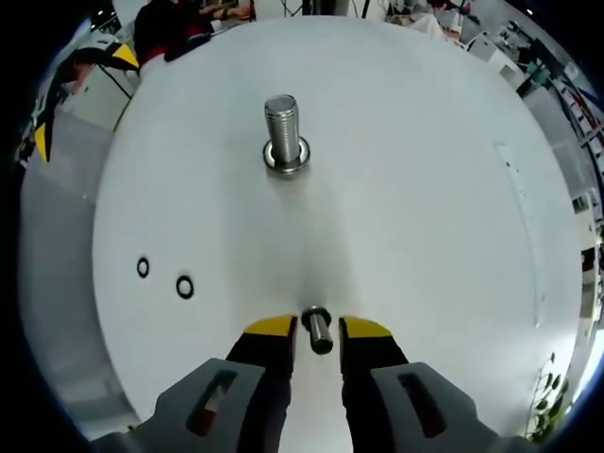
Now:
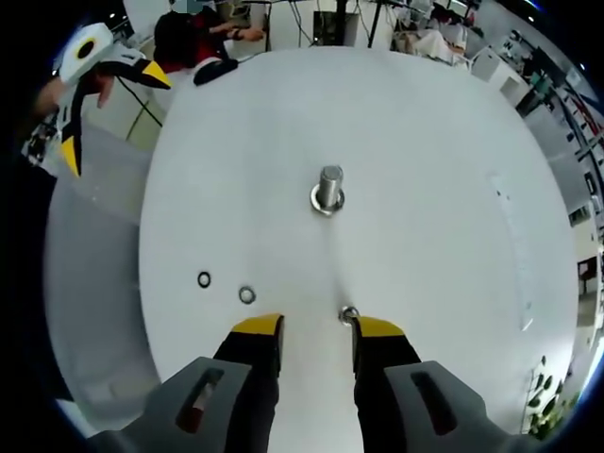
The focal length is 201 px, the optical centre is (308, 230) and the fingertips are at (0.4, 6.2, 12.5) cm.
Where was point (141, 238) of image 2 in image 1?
[95, 225]
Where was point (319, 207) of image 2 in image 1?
[274, 163]
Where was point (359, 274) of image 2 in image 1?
[337, 257]
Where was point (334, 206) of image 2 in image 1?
[295, 162]
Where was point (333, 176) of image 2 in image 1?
[280, 108]
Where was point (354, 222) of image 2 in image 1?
[330, 192]
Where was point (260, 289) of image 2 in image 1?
[201, 279]
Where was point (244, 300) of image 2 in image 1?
[183, 294]
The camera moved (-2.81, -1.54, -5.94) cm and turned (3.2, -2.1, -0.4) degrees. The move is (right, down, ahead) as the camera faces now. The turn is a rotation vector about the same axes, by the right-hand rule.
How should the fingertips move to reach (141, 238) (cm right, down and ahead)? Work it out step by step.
In image 1: (95, 225)
Lens distortion: too large to triangulate
Depth ≈ 21.1 cm
Right of the camera ≈ -23.8 cm
Down from the camera ≈ 1.1 cm
Offset = (right, down, depth) - fingertips = (-23.8, 1.1, 21.1) - (0.4, 6.2, 12.5) = (-24.2, -5.1, 8.6) cm
Between the fingers? no
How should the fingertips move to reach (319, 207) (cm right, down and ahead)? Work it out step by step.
In image 1: (274, 163)
Lens distortion: small
Without the rotation = (274, 163) rotated by (-3.2, 2.1, 0.4) degrees = (282, 175)
Disparity in x = 282 - 319 = -37 px
Pixels from centre = 282 - 308 = -26 px
Depth = (focal length * move right - pixels from centre * move ahead) / disparity = (201 * (-2.81) - (-26) * (-5.94)) / (-37) = (-564.81 - 154.44) / (-37) = -719.25 / (-37) = 19.4 cm
Right of the camera = (x - centre x) * depth / focal length = (319 - 308) * 19.4 / 201 = 1.1 cm
Down from the camera = (y - centre y) * depth / focal length = (207 - 230) * 19.4 / 201 = -2.2 cm
Offset = (right, down, depth) - fingertips = (1.1, -2.2, 19.4) - (0.4, 6.2, 12.5) = (0.7, -8.4, 6.9) cm
Between the fingers? no
